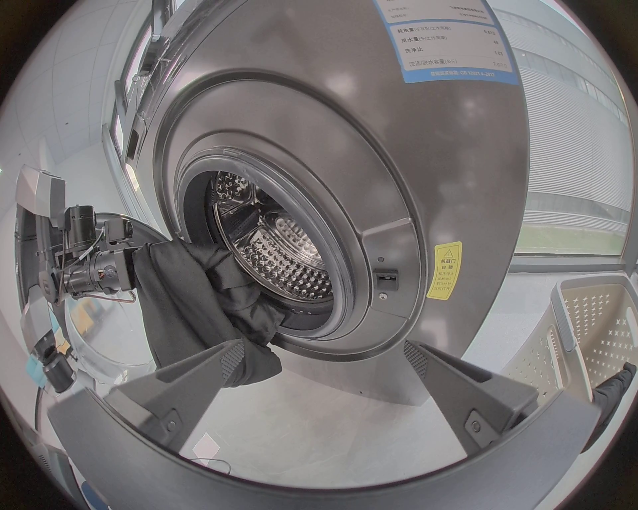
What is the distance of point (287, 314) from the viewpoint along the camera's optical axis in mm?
349

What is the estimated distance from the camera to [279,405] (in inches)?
16.92

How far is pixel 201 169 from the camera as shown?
0.157 metres

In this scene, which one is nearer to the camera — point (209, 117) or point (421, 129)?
point (421, 129)

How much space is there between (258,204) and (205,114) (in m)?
0.438

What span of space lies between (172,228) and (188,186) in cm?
17.8

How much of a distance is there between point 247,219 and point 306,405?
1.992ft

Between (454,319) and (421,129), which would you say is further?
(454,319)

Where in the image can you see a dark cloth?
[614,388]

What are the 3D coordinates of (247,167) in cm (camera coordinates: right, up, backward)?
(-6.3, 7.6, -13.5)

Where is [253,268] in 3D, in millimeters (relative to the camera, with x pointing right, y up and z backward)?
(-166, -36, -418)

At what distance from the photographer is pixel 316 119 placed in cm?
9.2

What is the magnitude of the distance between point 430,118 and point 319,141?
0.226 ft

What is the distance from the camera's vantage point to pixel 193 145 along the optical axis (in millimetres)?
148

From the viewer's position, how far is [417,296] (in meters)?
0.136

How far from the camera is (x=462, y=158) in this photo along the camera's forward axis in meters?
0.069

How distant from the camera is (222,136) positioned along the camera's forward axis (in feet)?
0.425

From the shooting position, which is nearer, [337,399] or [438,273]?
[438,273]
